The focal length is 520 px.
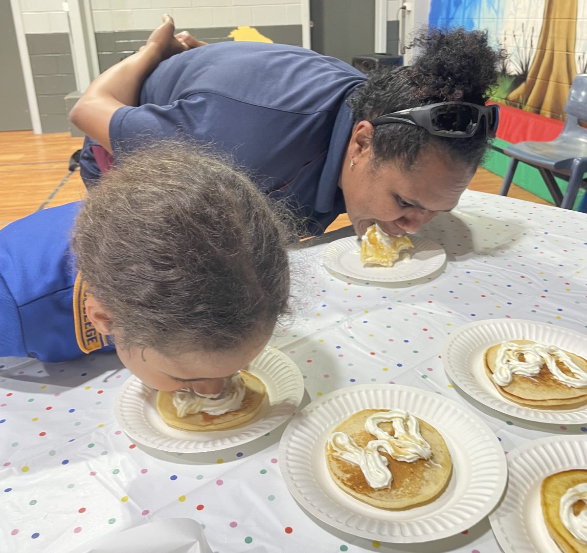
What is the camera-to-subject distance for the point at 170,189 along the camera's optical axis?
667mm

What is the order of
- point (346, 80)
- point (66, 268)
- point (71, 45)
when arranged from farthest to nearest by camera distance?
point (71, 45), point (346, 80), point (66, 268)

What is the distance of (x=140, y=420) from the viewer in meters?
0.85

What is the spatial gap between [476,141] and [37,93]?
593 cm

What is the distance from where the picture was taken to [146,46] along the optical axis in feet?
5.73

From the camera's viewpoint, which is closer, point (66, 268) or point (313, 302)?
point (66, 268)

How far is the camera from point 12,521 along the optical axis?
70 centimetres

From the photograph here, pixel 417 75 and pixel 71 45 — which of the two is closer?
pixel 417 75

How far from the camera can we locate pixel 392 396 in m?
0.91

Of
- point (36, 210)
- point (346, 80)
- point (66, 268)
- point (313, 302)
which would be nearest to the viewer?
point (66, 268)

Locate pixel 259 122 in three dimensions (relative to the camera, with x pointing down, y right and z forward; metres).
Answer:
(-0.43, -0.10, 1.43)

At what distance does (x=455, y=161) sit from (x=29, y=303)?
40.0 inches

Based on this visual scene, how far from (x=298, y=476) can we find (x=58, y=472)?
0.37 meters

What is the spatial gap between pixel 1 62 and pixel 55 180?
247 cm

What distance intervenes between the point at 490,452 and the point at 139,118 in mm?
1141

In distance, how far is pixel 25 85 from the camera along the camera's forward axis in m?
5.82

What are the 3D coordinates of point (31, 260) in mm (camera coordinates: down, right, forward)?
(-31, -506, 995)

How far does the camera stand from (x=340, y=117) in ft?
4.92

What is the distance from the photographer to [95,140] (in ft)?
4.83

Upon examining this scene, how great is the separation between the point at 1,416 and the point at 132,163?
512mm

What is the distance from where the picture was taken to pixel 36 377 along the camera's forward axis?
39.8 inches

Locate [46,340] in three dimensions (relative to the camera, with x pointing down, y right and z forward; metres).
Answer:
(0.12, -0.47, 0.98)
